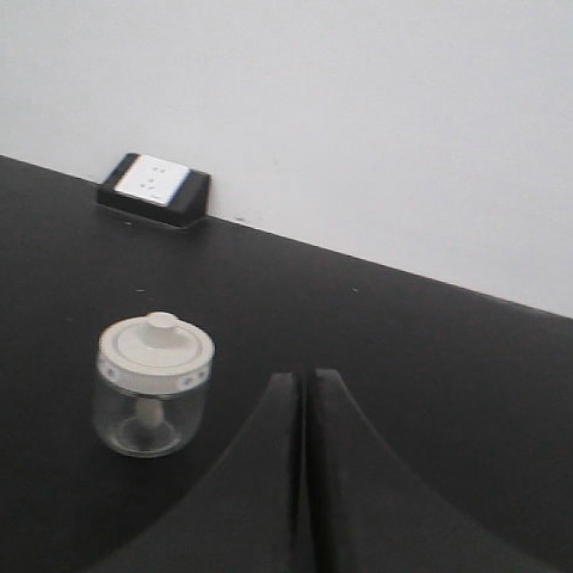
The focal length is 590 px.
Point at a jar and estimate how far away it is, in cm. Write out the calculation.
Pixel: (154, 357)
Opposite edges: (140, 456), (161, 312)
Size in the image = √((161 − 140)² + (456 − 312)²) = 146 px
Real size ≈ 10.5 cm
Depth = focal length × real size ÷ size in the image = 590 × 10.5 ÷ 146 = 42.4 cm
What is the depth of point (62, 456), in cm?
42.8
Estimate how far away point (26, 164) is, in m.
1.033
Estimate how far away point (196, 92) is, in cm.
90.9
